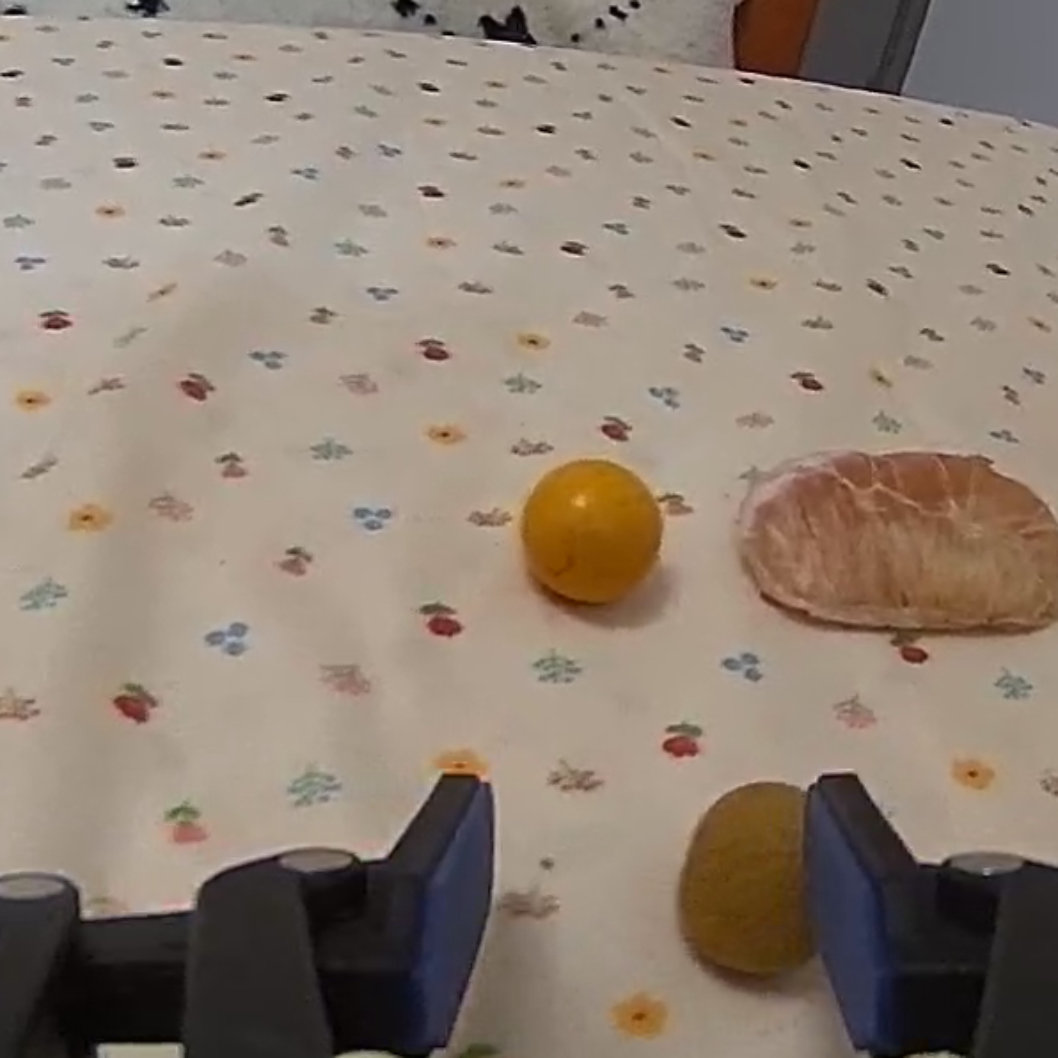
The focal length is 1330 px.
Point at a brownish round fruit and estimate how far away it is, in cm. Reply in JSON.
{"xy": [750, 879], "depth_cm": 17.1}
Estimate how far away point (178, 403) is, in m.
0.252
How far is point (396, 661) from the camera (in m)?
0.213
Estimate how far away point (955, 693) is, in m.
0.239
